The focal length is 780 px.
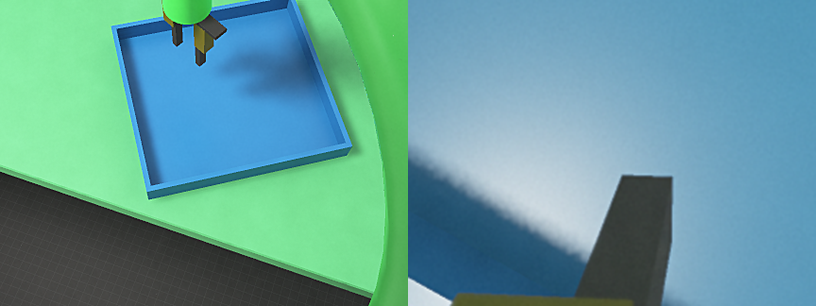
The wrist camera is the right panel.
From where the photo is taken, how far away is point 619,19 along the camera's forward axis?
21.0cm

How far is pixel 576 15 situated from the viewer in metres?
0.212

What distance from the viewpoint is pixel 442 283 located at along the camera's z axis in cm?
21.6

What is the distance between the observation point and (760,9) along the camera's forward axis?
0.670 ft

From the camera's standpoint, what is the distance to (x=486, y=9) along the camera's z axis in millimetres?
214

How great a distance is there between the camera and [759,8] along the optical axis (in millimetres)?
204

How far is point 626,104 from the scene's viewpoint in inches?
8.57

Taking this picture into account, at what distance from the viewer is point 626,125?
0.220 meters

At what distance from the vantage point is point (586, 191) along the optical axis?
0.747 ft
